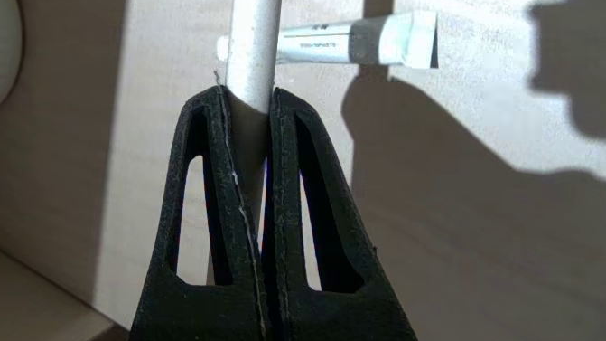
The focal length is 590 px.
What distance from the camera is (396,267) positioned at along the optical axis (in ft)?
0.692

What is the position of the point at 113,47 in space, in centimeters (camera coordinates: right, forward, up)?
(-8.1, 24.0, 5.3)

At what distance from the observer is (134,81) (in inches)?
9.41

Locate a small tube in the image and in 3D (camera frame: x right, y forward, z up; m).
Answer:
[358, 43], at (0.017, 0.197, 0.042)

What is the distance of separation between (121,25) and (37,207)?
4.38 inches

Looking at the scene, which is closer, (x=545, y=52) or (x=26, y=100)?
(x=545, y=52)

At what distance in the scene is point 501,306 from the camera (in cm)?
20.2

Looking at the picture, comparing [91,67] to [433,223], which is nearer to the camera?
[433,223]

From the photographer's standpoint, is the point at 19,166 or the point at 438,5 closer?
the point at 438,5

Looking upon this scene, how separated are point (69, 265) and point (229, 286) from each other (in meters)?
0.225

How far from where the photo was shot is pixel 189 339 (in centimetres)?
7.7

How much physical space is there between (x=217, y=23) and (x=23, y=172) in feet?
0.463

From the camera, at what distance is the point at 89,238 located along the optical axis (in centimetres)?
27.2

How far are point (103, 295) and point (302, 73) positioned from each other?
5.98 inches

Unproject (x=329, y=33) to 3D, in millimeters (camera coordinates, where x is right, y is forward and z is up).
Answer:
(8, 199, 46)

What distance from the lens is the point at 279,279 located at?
88 millimetres

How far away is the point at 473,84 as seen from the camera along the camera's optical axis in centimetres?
18.8

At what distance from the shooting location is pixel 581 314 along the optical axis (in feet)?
0.638
